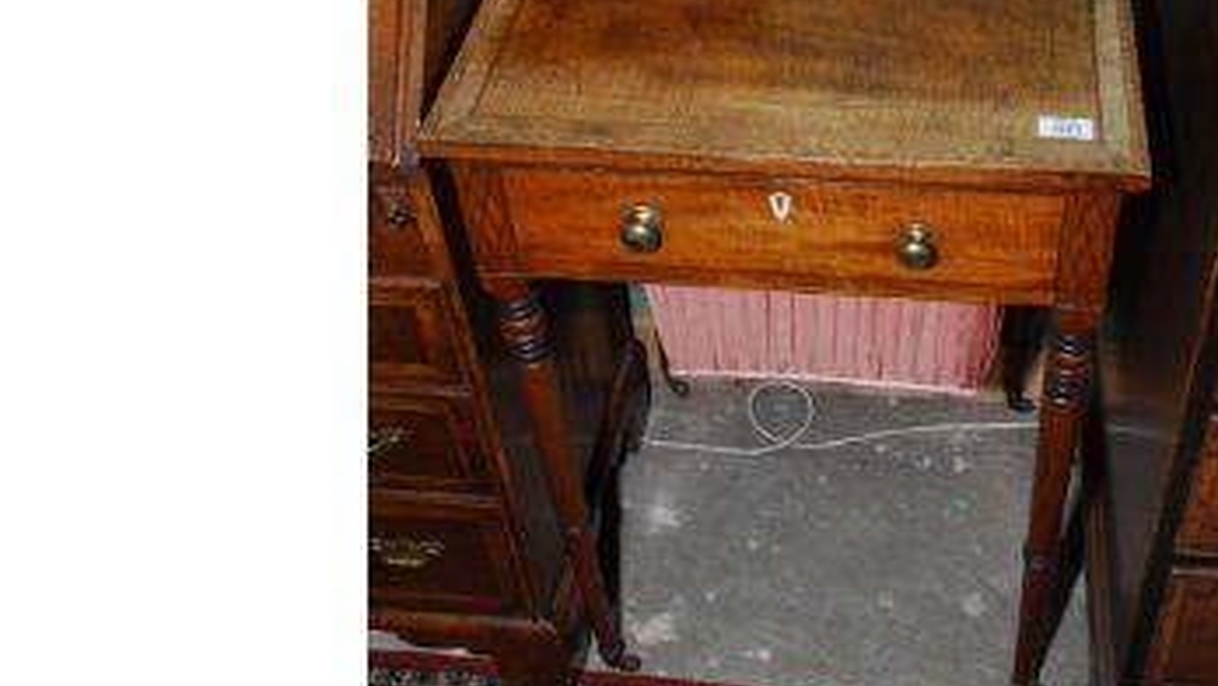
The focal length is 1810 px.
What is the maximum extent of the chest drawer front at pixel (782, 232)?
0.42 m
What's the distance to the dark wooden cabinet at pixel (421, 285) from the camera position?
1.45 m
